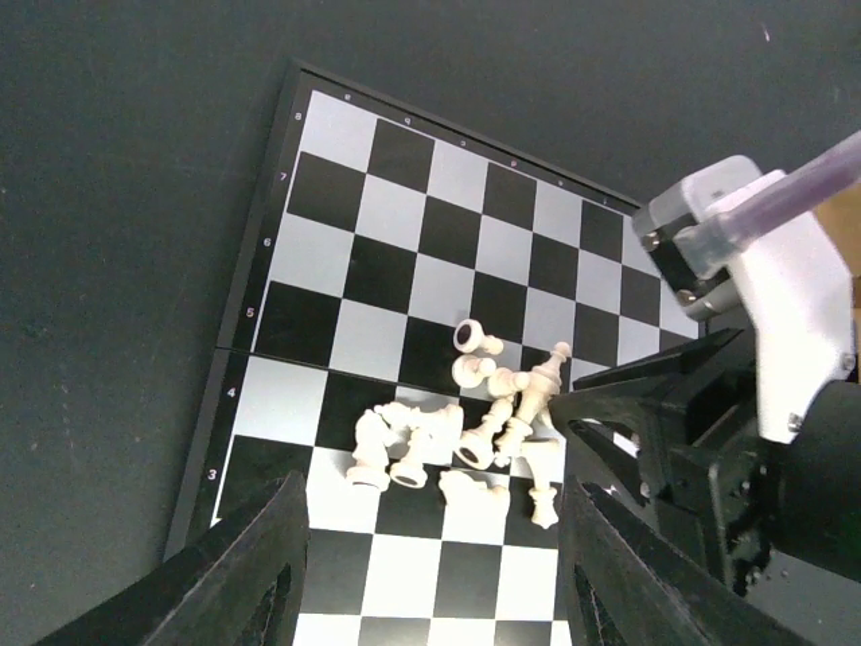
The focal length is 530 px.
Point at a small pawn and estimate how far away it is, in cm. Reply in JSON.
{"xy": [374, 436], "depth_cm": 21.9}
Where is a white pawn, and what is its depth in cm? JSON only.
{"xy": [471, 370], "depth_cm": 24.0}
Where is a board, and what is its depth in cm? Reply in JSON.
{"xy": [398, 228], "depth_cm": 25.2}
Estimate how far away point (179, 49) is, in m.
0.240
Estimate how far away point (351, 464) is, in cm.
22.1
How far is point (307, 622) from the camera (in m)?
0.203
